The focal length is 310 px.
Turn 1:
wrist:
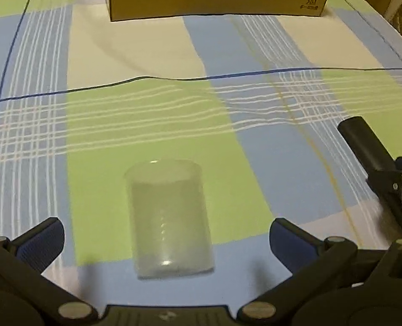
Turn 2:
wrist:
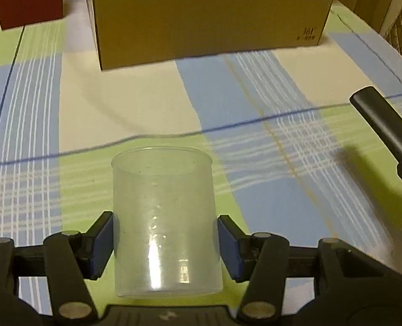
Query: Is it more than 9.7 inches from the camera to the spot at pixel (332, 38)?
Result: Yes.
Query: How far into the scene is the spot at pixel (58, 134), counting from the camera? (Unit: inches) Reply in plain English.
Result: From the lens, the spot at pixel (58, 134) is about 11.4 inches away.
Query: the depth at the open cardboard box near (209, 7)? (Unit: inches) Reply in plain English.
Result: The depth of the open cardboard box near (209, 7) is 13.2 inches.
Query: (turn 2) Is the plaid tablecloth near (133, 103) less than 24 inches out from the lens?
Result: Yes.
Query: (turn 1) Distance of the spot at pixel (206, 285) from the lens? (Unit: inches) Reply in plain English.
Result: The spot at pixel (206, 285) has a depth from the camera of 7.8 inches.
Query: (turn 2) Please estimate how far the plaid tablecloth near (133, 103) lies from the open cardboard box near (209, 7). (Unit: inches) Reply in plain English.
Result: The Euclidean distance from the plaid tablecloth near (133, 103) to the open cardboard box near (209, 7) measures 5.7 inches.
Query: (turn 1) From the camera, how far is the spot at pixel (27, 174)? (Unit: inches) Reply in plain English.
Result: The depth of the spot at pixel (27, 174) is 8.7 inches.
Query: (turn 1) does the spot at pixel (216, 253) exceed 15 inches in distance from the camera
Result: No.
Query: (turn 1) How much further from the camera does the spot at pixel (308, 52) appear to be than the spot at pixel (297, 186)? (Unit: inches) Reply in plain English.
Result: The range offset of the spot at pixel (308, 52) beyond the spot at pixel (297, 186) is 4.9 inches.
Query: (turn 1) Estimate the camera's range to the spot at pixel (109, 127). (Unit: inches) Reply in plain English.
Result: The distance from the camera to the spot at pixel (109, 127) is 10.3 inches.
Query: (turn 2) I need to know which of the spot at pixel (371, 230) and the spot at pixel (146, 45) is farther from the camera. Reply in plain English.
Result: Seen from the camera, of the spot at pixel (371, 230) and the spot at pixel (146, 45) the further one is the spot at pixel (146, 45).
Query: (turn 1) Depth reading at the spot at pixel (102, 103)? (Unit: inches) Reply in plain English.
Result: Measured from the camera, the spot at pixel (102, 103) is 10.8 inches away.
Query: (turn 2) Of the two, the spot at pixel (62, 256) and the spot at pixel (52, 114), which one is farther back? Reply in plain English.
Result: Of the spot at pixel (62, 256) and the spot at pixel (52, 114), the one with the larger depth is the spot at pixel (52, 114).
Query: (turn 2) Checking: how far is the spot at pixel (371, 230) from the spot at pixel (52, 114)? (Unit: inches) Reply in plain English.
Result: The spot at pixel (52, 114) lies at a distance from the spot at pixel (371, 230) of about 13.5 inches.
